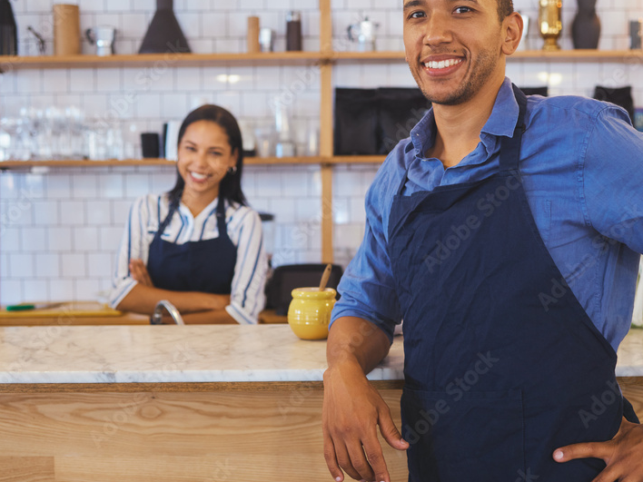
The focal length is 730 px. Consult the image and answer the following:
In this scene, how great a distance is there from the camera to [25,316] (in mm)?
3730

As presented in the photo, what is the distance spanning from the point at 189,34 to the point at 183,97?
0.36m

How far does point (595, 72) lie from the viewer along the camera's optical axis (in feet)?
13.5

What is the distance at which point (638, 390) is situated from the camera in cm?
150

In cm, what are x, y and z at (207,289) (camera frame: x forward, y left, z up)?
(303, 46, -20)

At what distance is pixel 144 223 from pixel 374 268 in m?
1.81

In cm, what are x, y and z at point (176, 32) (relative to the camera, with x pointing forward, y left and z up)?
(407, 78, 113)

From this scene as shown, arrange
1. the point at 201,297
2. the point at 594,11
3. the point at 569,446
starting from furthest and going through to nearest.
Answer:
the point at 594,11, the point at 201,297, the point at 569,446

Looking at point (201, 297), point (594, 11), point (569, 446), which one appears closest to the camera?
point (569, 446)

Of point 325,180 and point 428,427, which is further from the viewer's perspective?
point 325,180

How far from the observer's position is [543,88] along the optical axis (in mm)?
3830

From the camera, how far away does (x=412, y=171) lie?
52.7 inches

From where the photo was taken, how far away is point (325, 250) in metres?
4.11

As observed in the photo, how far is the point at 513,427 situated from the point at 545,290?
0.23 meters

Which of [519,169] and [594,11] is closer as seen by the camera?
[519,169]

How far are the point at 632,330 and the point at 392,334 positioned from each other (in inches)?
27.0

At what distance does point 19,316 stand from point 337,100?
6.47 ft

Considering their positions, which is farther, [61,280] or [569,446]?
[61,280]

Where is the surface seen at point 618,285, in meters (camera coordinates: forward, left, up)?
(1.19, -0.50, -0.07)

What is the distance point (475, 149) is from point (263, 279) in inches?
69.9

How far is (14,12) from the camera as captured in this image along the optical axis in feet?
14.1

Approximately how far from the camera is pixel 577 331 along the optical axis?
1.12 metres

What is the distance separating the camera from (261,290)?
9.62ft
